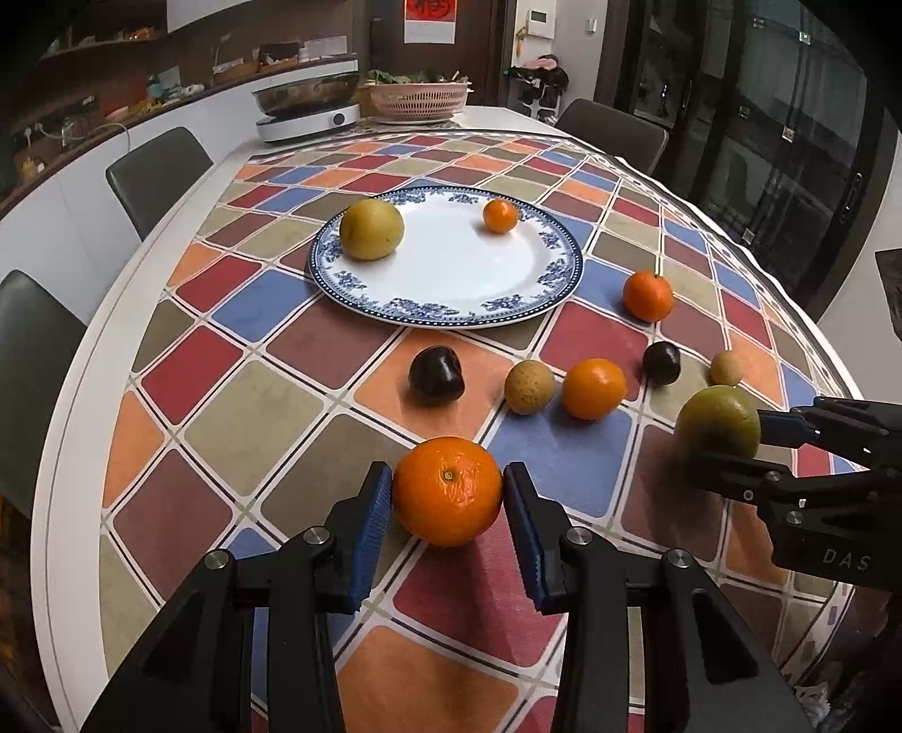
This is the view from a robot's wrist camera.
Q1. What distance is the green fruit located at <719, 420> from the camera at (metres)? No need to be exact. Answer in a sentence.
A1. The green fruit located at <719, 420> lies at roughly 0.12 m from the camera.

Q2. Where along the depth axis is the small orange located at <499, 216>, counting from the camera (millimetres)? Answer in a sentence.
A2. From where the picture was taken, the small orange located at <499, 216> is about 268 mm away.

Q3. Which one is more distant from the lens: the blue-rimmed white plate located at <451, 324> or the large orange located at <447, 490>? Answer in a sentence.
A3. Checking the blue-rimmed white plate located at <451, 324> against the large orange located at <447, 490>, the farther from the camera turns out to be the blue-rimmed white plate.

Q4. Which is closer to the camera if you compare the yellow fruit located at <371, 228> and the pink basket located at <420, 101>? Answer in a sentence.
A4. Of the yellow fruit located at <371, 228> and the pink basket located at <420, 101>, the shallower in depth is the yellow fruit.

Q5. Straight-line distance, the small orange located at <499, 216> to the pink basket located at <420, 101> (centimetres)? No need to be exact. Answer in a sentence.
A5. Measured point to point, the small orange located at <499, 216> and the pink basket located at <420, 101> are 54 cm apart.

